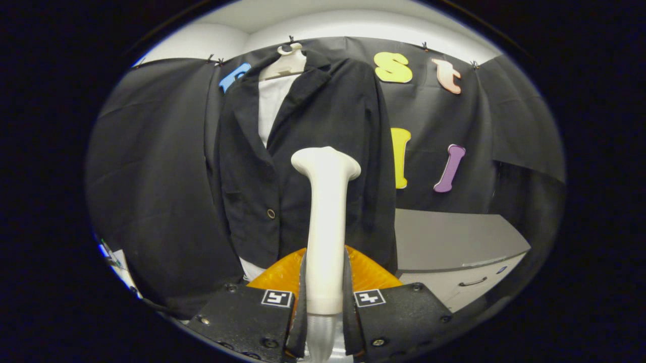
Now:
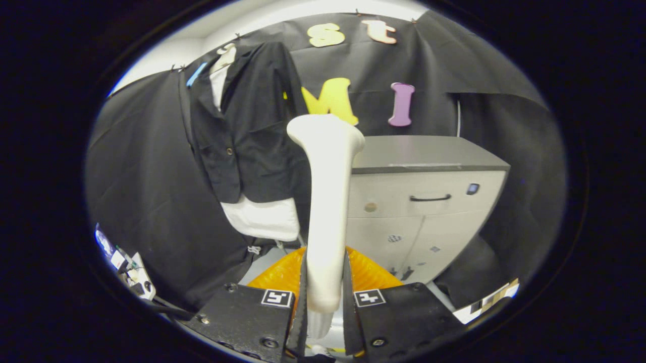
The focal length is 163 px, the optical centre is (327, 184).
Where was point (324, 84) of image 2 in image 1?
hidden
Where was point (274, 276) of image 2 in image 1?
on the gripper
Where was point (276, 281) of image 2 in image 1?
on the gripper
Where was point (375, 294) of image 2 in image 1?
on the gripper
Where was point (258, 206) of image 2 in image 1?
hidden
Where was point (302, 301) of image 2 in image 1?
on the gripper
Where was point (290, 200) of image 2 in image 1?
hidden
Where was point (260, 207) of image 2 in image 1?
hidden
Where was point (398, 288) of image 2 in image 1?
on the gripper
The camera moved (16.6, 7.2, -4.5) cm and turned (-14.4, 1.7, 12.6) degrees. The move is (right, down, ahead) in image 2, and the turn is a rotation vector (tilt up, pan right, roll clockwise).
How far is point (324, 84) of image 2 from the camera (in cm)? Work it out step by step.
In image 1: hidden, so can't triangulate
Depth ≈ 60.5 cm
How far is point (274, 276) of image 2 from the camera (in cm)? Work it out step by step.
In image 1: it moves with the camera, so can't triangulate
Depth ≈ 8.4 cm
